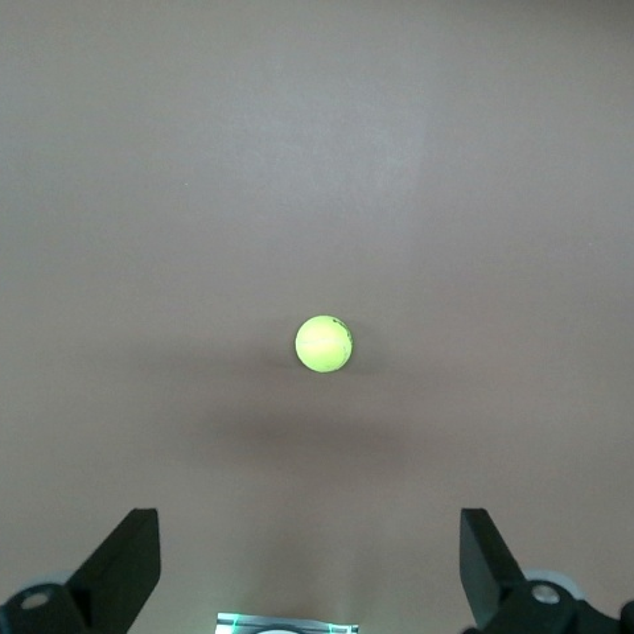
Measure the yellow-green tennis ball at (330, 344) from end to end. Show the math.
Physical size ≈ 6.4 cm
Endpoints: (296, 344), (352, 344)
Apparent size = 352 − 296 = 56 px
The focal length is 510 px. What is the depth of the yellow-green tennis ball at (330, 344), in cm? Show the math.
Distance from the camera = focal length × physical size / apparent size = 510 × 6.4 / 56 = 58.3 cm
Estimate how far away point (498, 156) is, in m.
0.60
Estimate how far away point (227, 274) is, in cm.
61.2
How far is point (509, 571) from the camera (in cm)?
11.3
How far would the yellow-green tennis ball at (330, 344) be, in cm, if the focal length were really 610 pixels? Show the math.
Distance from the camera = focal length × physical size / apparent size = 610 × 6.4 / 56 = 69.7 cm
